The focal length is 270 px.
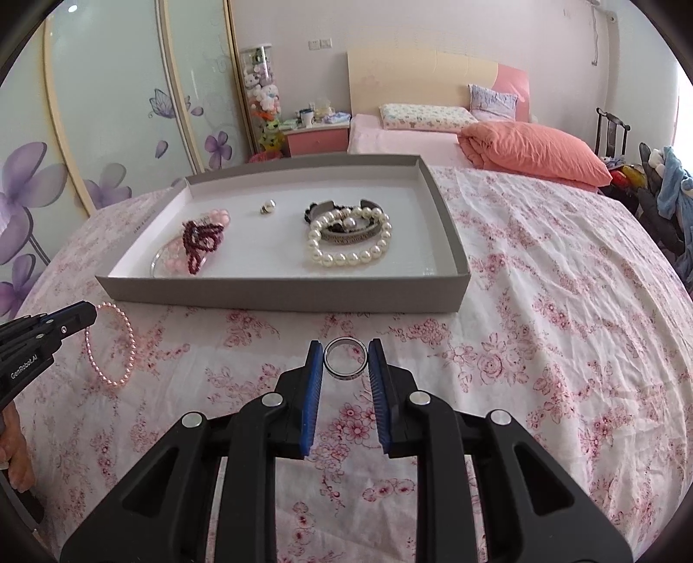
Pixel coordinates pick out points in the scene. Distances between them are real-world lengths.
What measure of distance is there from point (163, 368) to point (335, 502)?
14.2 centimetres

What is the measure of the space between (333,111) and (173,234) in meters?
1.963

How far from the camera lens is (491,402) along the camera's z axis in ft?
0.400

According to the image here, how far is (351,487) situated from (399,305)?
0.109 metres

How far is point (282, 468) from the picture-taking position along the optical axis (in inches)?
4.25

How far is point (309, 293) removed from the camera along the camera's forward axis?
159mm

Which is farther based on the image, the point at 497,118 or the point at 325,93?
the point at 325,93

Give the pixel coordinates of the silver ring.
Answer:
(345, 357)

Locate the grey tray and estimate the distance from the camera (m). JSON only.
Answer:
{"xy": [281, 299], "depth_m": 0.165}

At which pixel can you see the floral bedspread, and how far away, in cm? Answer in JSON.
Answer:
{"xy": [542, 303], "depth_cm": 16.3}

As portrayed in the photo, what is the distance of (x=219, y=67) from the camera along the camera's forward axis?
4.256ft

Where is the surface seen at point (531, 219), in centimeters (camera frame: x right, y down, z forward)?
(20.8, -6.9, 24.2)

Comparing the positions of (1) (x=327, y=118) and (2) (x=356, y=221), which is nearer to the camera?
(2) (x=356, y=221)

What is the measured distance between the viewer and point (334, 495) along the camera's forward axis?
0.319 ft

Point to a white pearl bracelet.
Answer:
(346, 255)

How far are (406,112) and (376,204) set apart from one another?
1.638 m

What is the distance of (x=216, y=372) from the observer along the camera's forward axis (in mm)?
148

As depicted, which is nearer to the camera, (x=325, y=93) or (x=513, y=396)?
(x=513, y=396)

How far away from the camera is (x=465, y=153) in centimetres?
115.0

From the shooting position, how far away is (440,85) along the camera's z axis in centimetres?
152.8

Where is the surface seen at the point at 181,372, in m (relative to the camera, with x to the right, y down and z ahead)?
(-0.111, 0.061, 0.148)
